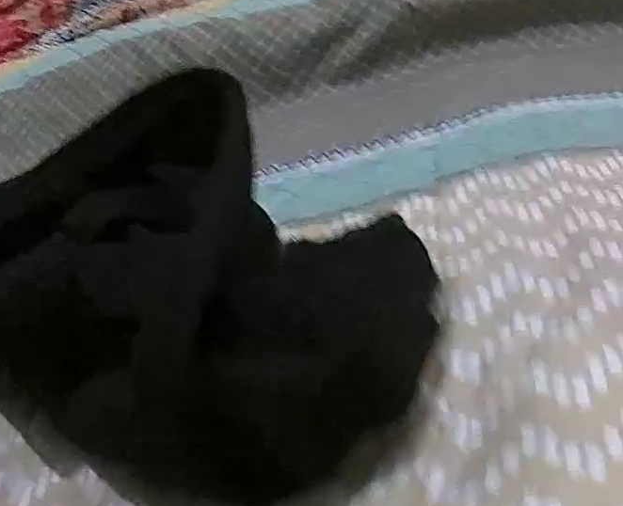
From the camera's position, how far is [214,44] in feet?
2.02

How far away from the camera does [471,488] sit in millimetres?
205

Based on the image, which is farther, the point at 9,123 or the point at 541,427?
the point at 9,123

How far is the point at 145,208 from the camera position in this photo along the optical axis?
0.980 ft

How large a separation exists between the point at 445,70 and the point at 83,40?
0.38 metres

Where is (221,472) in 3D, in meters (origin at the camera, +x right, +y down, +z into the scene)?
(-0.030, 0.073, 0.227)

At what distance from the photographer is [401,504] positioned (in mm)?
209

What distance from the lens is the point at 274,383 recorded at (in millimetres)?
211

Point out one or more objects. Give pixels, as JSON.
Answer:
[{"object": "black pants", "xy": [169, 291]}]

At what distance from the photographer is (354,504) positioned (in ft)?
0.71

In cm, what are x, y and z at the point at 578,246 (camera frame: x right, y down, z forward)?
(11.7, -0.5, 29.9)

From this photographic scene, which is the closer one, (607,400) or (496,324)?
(607,400)

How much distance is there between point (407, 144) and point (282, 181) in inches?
3.42

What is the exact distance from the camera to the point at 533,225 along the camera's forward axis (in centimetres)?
32.6

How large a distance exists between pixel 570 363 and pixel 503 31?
1.270 feet

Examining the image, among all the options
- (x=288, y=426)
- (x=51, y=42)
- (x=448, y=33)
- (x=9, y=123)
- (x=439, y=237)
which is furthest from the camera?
(x=51, y=42)

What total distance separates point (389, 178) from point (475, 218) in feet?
0.28

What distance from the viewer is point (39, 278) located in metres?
0.27
